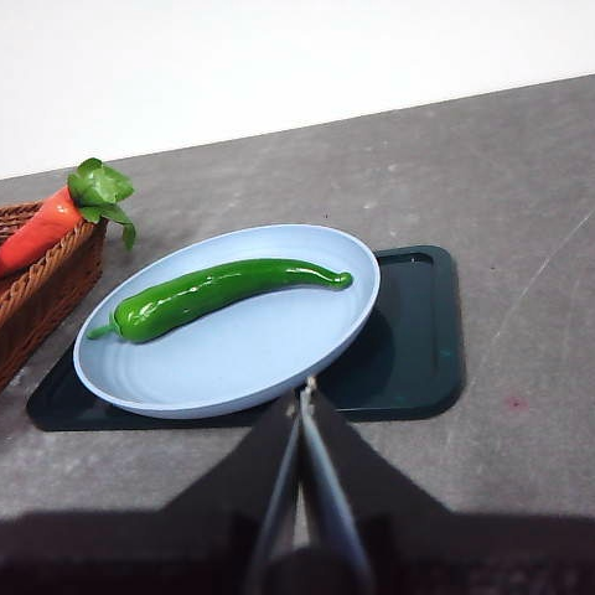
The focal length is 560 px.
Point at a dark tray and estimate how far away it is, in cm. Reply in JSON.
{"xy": [399, 372], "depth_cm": 30.7}
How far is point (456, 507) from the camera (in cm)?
23.7
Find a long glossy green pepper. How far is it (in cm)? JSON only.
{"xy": [169, 304], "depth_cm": 37.6}
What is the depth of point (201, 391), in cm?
32.7
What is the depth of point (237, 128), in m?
0.756
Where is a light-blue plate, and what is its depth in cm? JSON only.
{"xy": [251, 350], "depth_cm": 35.0}
